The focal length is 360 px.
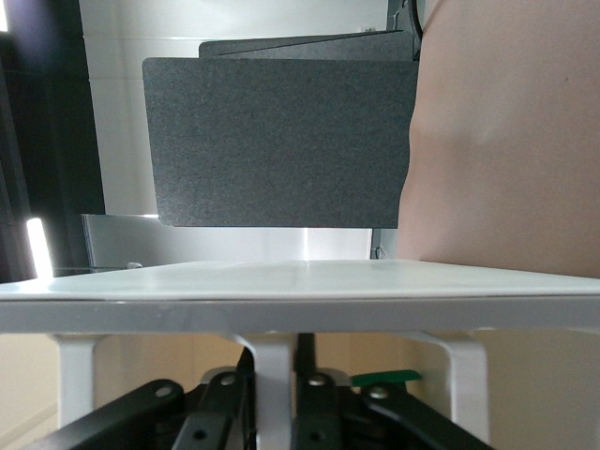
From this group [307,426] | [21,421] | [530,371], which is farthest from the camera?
[530,371]

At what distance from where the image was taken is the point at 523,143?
0.802 feet

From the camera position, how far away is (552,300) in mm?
116

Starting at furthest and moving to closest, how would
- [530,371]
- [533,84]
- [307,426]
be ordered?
[533,84] > [530,371] > [307,426]

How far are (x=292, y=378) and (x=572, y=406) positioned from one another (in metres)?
0.136

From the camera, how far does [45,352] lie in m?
0.184

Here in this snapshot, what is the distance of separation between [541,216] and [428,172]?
212 millimetres

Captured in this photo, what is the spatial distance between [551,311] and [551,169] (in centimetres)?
13.7

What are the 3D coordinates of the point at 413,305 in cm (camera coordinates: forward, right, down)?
(11.5, 3.5, 2.4)

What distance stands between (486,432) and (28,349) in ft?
0.659

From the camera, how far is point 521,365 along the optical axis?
201 millimetres

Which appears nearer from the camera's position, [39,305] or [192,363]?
[39,305]

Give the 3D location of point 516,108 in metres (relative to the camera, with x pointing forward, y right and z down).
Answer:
(0.254, 0.150, -0.085)

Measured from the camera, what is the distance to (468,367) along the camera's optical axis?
0.123 m

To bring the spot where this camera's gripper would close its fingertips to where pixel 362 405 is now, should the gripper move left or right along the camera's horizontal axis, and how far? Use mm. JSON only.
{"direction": "right", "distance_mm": 29}

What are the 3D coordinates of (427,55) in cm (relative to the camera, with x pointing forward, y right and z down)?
(43.9, 15.2, -21.1)

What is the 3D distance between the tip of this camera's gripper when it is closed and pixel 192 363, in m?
0.061

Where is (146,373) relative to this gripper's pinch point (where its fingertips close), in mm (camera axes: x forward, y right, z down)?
(-13, -55, -1)

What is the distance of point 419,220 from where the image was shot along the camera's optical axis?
1.499 feet

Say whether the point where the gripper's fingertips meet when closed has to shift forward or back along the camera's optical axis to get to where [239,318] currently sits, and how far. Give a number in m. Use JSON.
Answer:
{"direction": "back", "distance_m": 0.051}

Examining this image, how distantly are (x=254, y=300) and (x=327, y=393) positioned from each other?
37 millimetres

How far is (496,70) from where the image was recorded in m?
0.281

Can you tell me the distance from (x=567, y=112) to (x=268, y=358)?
21.2 centimetres

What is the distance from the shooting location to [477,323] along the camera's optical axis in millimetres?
115

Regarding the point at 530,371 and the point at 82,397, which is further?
the point at 530,371

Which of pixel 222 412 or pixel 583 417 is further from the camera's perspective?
pixel 583 417

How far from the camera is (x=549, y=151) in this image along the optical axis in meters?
0.218
